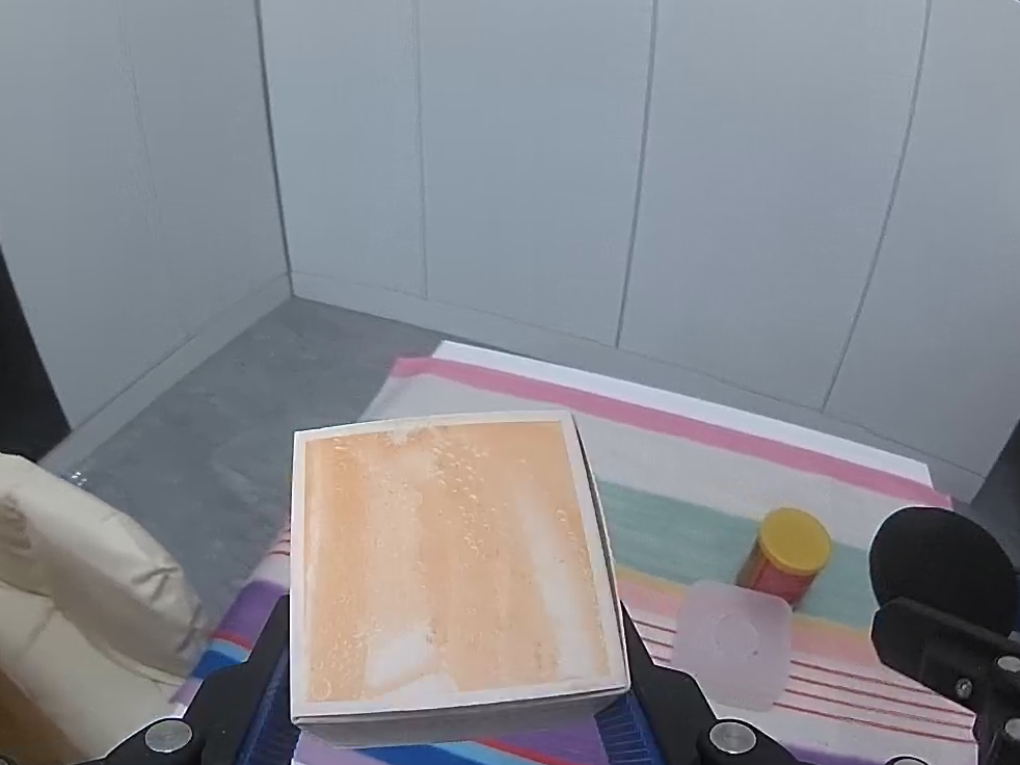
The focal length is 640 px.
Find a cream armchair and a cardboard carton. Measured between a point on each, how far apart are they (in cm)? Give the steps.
Cream armchair: pixel (72, 596), depth: about 42.4 cm
Cardboard carton: pixel (452, 596), depth: about 9.3 cm
Difference in the image plane: about 30.3 cm
Depth difference = 42.4 - 9.3 = 33.1 cm
Total distance = sqrt(difference in the image plane^2 + depth difference^2) = sqrt(30.3^2 + 33.1^2) = 44.9 cm
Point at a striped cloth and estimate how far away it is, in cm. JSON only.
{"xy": [689, 487], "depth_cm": 51.1}
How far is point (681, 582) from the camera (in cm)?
43.8
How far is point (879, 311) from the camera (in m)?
0.971
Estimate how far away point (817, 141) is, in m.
0.855
